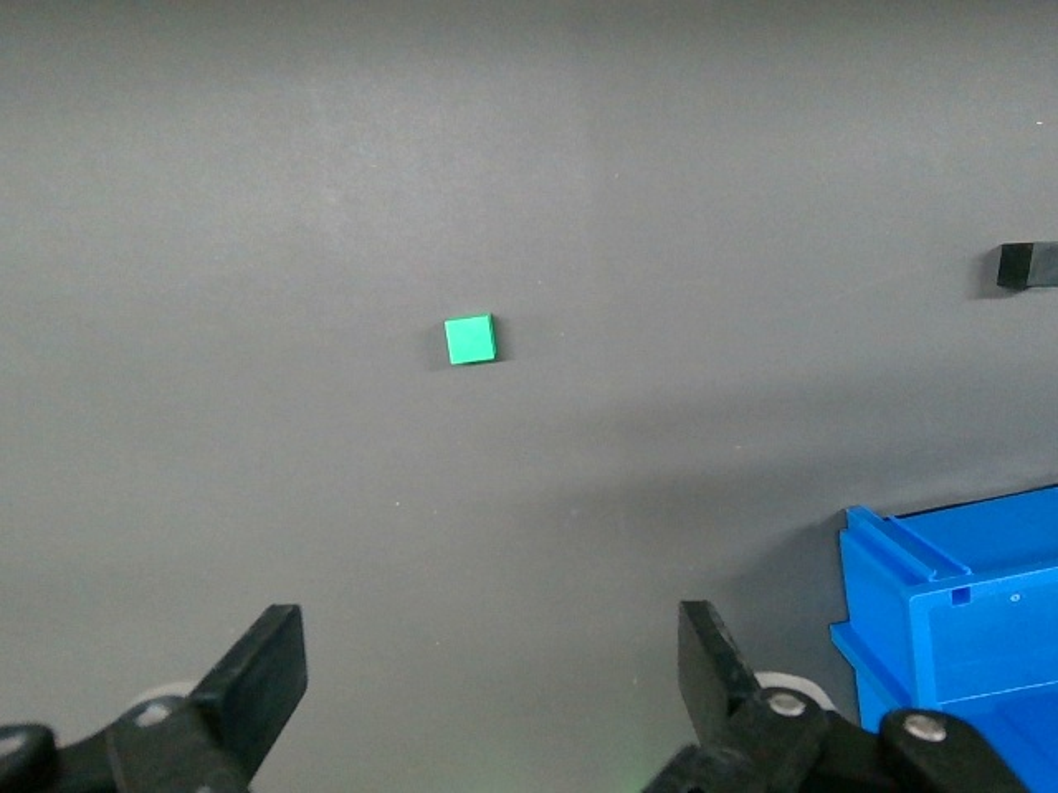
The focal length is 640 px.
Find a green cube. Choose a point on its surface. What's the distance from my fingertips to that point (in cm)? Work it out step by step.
Where the fingertips would meet: at (493, 645), depth ≈ 16.4 cm
Green cube: at (471, 339), depth ≈ 51.4 cm
Ahead = object depth - fingertip depth = 51.4 - 16.4 = 35.0 cm
Right of the fingertips ≈ -3.9 cm
Down from the fingertips ≈ -11.4 cm
Total distance = √(ahead² + right² + down²) = √(35.0² + (-3.9)² + (-11.4)²) = 37.0 cm
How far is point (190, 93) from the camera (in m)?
0.499
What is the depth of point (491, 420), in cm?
56.0
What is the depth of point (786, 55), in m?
0.497
